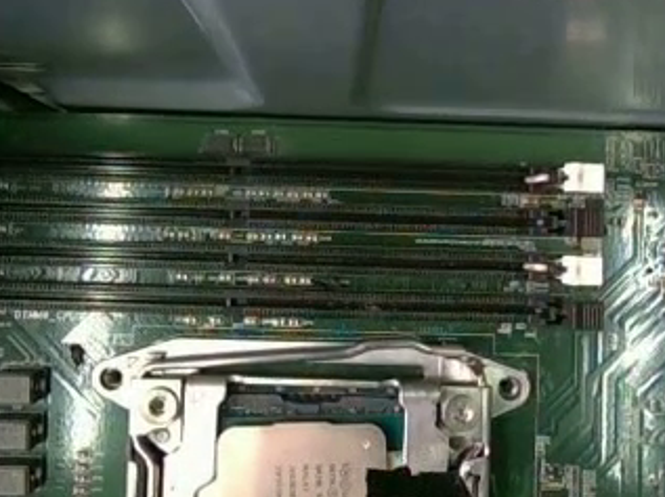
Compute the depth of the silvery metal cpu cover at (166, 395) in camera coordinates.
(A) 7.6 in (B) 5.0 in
(A)
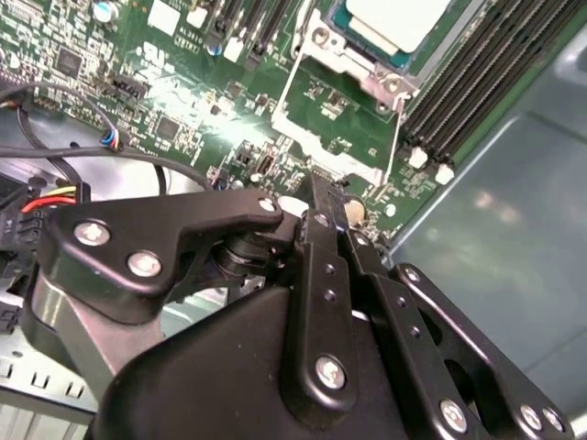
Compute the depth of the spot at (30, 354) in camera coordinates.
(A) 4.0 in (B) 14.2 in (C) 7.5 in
(C)
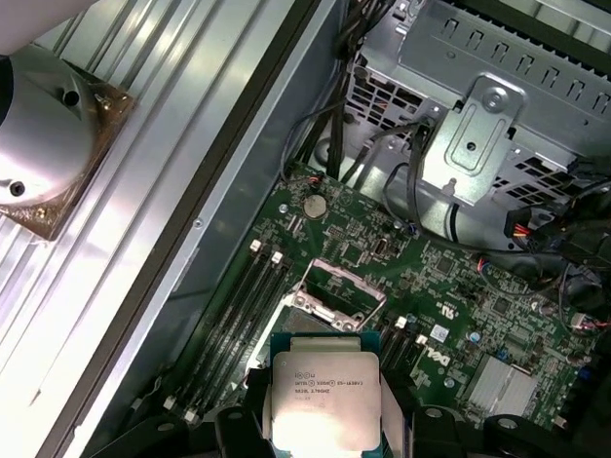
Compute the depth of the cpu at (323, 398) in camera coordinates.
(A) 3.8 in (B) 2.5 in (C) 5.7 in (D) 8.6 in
(C)
